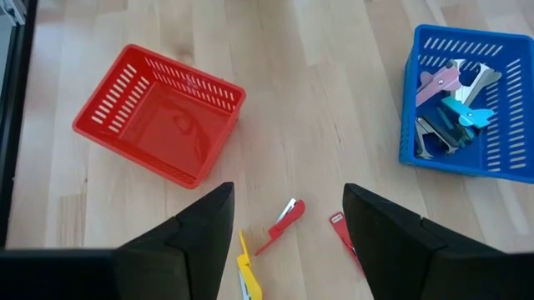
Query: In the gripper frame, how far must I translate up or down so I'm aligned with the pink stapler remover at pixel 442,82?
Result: 0.023 meters up.
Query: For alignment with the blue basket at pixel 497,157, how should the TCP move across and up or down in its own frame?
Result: 0.229 meters right, then 0.049 meters down.
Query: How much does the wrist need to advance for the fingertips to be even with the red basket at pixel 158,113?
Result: 0.233 meters.
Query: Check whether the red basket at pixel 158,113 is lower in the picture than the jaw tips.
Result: No.
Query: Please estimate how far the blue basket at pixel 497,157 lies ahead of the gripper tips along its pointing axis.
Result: 0.162 meters.
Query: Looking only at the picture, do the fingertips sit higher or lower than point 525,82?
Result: Lower.
